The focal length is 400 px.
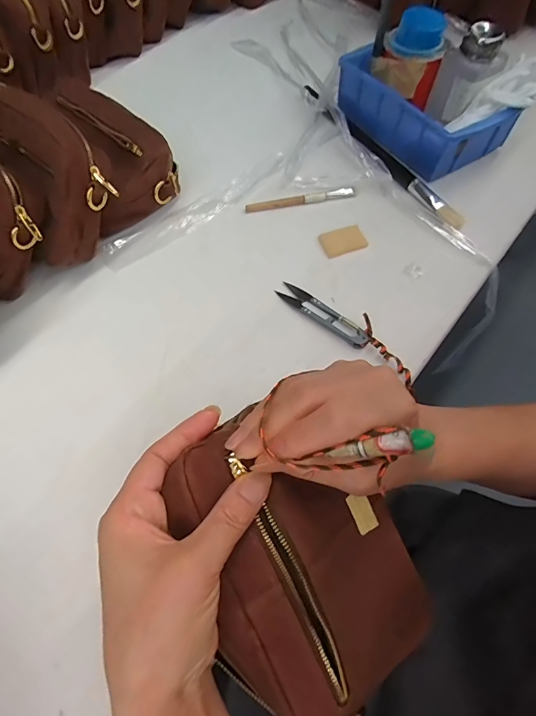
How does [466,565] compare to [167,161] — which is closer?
[466,565]

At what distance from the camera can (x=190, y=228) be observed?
44.1 cm

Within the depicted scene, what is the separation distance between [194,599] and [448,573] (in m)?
0.212

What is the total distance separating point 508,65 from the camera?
440 mm

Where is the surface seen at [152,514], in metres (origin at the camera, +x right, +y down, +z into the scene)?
(-0.061, 0.082, 0.210)

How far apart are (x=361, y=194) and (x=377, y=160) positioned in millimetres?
55

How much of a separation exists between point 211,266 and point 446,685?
1.255 feet

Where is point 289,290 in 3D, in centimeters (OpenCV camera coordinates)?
(2.2, -6.8, 40.0)

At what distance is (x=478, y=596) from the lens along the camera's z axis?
0.262m

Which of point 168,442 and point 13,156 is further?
point 13,156

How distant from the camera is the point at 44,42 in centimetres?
48.4

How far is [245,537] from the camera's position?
8.56 inches

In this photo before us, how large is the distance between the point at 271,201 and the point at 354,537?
0.358 meters

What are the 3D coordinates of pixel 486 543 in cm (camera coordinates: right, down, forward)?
(16.0, 13.6, 29.2)

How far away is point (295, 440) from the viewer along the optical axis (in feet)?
0.632

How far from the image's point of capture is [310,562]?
226mm

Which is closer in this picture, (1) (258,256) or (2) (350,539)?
(2) (350,539)

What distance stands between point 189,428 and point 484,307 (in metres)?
0.370

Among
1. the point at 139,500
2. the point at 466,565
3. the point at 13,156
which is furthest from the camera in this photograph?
the point at 13,156

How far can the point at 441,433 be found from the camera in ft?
0.890

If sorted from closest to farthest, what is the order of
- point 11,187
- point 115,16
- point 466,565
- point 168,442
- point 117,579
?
1. point 117,579
2. point 168,442
3. point 466,565
4. point 11,187
5. point 115,16

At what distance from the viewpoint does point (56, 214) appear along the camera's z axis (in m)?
0.359

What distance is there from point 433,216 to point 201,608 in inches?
16.43
